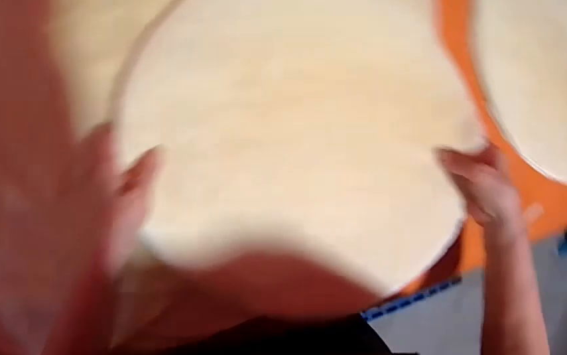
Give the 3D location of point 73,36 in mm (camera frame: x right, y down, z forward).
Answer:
(-221, -141, 368)

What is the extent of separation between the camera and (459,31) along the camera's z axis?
1.575 ft

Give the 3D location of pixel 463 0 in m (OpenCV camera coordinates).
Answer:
(0.251, -0.235, 0.481)

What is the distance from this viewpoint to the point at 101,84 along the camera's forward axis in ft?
1.205

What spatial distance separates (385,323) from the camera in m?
1.360

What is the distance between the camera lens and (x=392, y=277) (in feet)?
1.413

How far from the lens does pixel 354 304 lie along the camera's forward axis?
0.420 meters

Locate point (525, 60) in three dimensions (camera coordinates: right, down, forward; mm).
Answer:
(355, -157, 500)

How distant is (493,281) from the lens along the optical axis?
0.384 m

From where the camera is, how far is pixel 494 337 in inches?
14.44

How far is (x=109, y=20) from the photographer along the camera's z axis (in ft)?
1.238

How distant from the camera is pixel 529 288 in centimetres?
35.7
